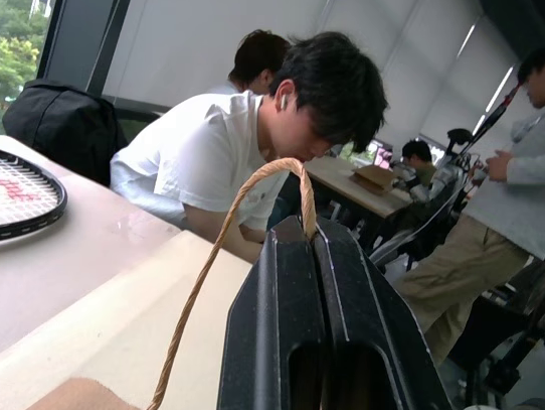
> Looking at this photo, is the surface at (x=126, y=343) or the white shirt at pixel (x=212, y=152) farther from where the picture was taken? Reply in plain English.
The white shirt at pixel (x=212, y=152) is farther.
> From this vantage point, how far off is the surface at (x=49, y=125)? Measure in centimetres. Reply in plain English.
That's 83.8 cm.
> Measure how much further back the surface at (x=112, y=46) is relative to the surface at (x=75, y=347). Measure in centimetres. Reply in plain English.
Roughly 84.4 cm.
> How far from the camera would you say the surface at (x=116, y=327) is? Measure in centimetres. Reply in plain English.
The camera is 41.4 cm from the surface at (x=116, y=327).
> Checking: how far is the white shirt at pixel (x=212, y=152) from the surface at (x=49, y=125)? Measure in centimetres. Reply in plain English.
Around 36.1 cm.
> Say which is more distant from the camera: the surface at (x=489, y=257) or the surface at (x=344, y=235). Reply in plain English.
the surface at (x=489, y=257)
